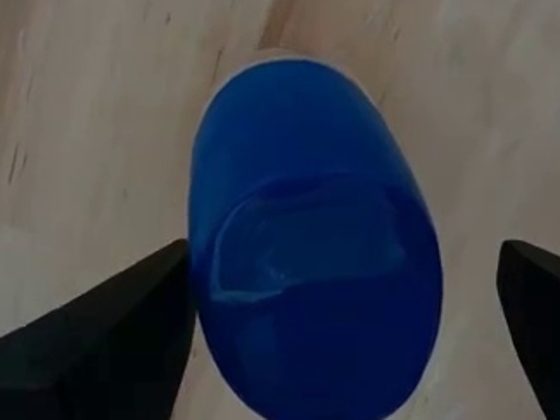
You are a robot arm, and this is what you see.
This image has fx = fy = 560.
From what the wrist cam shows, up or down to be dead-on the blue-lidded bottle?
up
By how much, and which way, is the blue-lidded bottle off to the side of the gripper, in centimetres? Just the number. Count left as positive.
0.9
